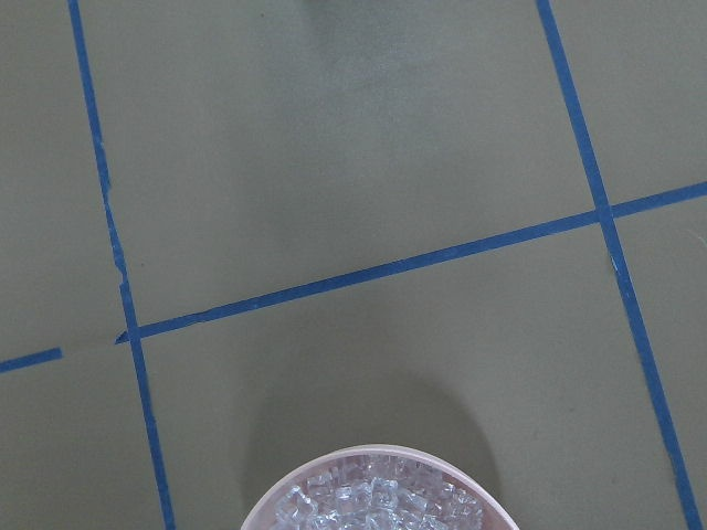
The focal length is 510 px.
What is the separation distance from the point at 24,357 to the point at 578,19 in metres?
0.561

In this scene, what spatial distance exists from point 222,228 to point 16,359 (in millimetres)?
231

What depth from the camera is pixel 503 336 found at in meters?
0.402

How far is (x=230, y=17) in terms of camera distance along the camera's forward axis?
456 mm

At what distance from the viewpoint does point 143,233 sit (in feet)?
1.495

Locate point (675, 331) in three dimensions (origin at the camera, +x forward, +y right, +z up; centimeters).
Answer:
(38.2, 24.1, -5.1)

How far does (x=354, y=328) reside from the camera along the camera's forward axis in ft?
1.382

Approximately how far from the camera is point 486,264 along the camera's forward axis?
16.06 inches

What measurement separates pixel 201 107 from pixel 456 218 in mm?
245

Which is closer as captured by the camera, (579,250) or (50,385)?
(579,250)

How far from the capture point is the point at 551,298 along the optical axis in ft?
1.306

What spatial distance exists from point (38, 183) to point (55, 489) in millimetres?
279

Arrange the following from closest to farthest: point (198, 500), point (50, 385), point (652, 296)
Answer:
point (652, 296), point (198, 500), point (50, 385)

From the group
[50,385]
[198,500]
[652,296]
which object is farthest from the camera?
[50,385]

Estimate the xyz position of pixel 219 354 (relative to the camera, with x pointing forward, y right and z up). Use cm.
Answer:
(43.8, -11.6, -7.9)

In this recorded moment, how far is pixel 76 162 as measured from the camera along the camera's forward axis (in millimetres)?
471

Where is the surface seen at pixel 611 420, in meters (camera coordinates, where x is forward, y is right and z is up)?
(0.386, 0.194, -0.119)

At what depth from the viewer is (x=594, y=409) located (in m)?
0.388

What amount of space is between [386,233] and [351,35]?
173mm

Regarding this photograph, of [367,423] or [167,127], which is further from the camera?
[167,127]

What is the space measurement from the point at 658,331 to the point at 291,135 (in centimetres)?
33.2

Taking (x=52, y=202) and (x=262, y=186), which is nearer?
(x=262, y=186)

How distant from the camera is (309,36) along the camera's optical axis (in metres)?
0.443
